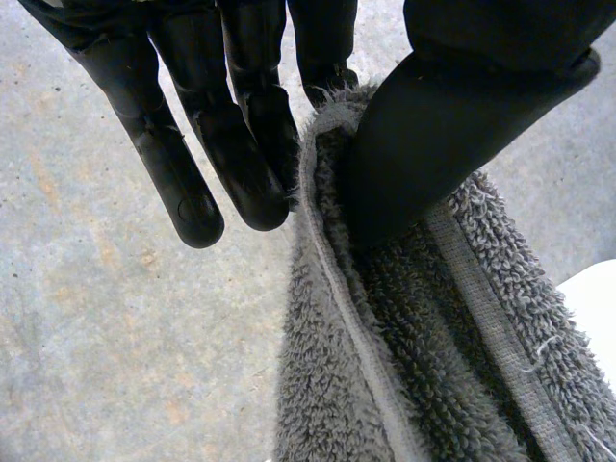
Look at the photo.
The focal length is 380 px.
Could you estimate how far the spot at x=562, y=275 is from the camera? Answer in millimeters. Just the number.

846

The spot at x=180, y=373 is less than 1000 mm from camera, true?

yes

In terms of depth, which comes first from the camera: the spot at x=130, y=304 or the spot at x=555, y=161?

spot at x=130, y=304

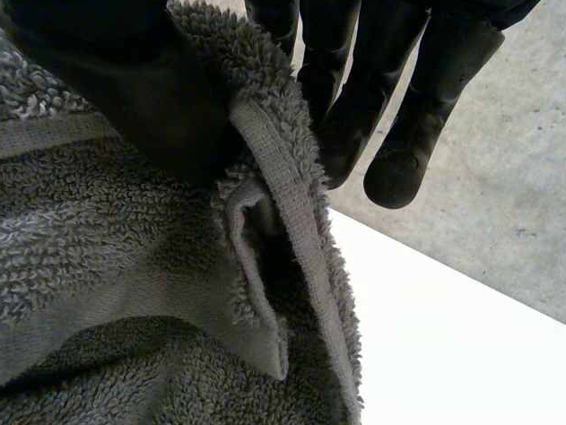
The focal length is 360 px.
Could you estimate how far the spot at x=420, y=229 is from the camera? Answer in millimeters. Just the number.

637

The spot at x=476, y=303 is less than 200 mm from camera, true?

no

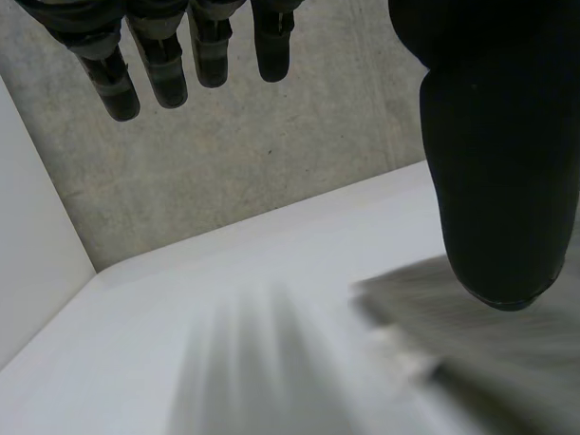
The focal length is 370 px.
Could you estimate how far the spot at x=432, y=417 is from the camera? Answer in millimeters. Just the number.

185

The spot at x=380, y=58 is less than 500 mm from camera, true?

no

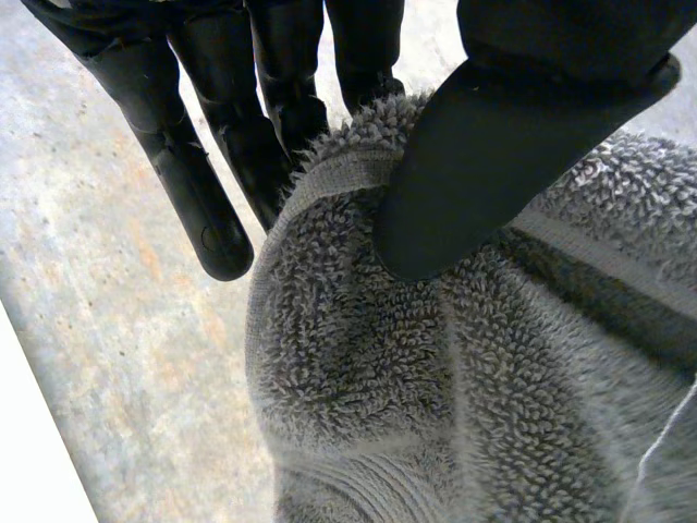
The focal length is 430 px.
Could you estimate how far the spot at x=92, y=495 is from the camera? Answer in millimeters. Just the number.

632

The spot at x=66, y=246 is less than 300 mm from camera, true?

no

